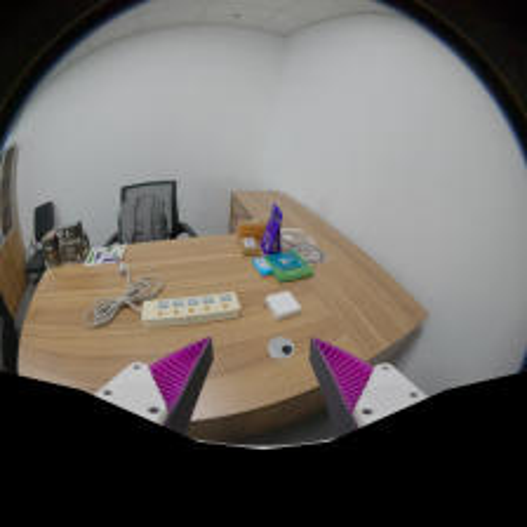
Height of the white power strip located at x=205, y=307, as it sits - 3.5 cm.
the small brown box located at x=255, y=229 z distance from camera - 87.5 cm.
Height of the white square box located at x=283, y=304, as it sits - 2.5 cm.
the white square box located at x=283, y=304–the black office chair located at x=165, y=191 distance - 111.7 cm.
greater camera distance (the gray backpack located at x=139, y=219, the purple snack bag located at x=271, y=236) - The gray backpack.
